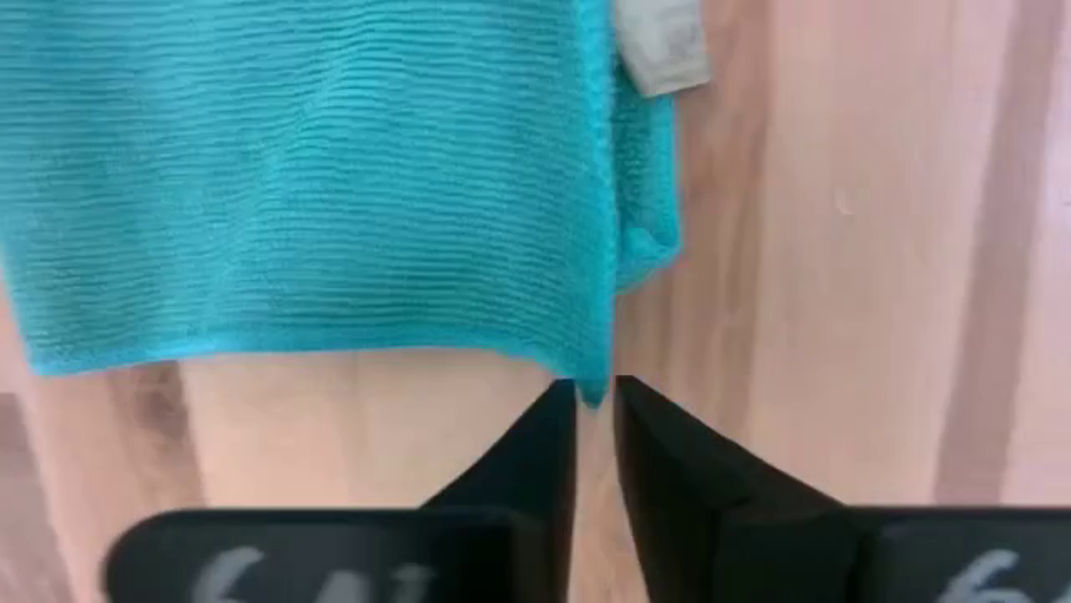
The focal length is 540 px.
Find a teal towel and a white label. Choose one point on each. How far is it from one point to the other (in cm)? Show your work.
Teal towel: pixel (313, 175), depth ≈ 11.4 cm
White label: pixel (653, 30), depth ≈ 10.6 cm
Gap across the image ≈ 7.5 cm
Depth gap = 11.4 - 10.6 = 0.8 cm
Straight-line distance = √(gap across the image² + depth gap²) = √(7.5² + 0.8²) = 7.5 cm
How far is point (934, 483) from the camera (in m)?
0.13
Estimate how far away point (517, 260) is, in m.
0.12
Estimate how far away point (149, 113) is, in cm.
11.3
